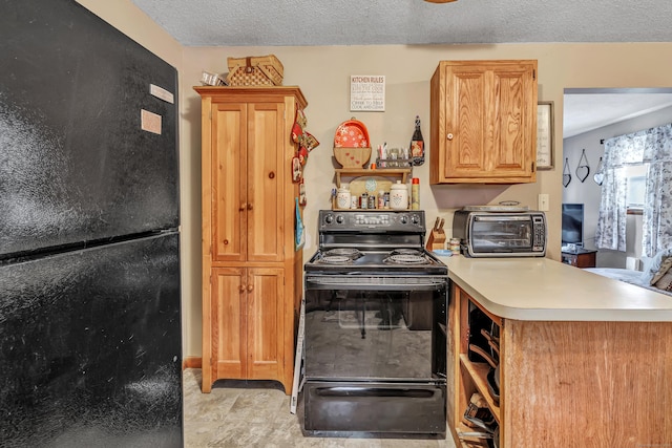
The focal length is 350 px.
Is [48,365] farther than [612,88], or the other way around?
[612,88]

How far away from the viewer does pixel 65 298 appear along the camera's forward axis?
61 centimetres

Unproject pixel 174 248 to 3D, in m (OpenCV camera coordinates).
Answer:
(-0.44, 0.07, 0.95)

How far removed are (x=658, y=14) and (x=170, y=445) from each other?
3.19 metres

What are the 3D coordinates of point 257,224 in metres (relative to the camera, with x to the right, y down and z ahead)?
(-0.50, 0.00, 2.22)

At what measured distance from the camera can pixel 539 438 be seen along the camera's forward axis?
1208 millimetres

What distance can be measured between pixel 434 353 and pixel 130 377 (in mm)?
1409

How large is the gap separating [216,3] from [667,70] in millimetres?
3008

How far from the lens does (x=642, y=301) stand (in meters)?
1.20

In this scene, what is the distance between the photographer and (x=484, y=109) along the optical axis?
6.98 ft

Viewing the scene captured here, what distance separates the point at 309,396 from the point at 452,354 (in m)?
0.78

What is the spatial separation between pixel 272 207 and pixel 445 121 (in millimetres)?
1200

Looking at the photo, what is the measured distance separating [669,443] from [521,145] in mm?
1547

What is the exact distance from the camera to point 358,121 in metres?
2.50

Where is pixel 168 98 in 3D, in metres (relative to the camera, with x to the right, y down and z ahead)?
(-0.44, -0.33, 0.93)

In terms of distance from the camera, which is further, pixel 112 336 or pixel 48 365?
pixel 112 336

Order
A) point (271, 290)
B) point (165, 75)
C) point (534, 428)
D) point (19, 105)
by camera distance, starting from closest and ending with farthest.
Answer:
1. point (19, 105)
2. point (165, 75)
3. point (534, 428)
4. point (271, 290)

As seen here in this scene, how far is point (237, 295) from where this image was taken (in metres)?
2.24

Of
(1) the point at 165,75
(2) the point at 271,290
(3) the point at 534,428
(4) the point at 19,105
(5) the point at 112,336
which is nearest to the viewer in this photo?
(4) the point at 19,105

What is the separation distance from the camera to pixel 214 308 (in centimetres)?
224

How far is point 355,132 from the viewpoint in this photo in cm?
248

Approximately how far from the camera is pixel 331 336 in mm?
1800

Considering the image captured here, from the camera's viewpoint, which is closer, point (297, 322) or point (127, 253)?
point (127, 253)
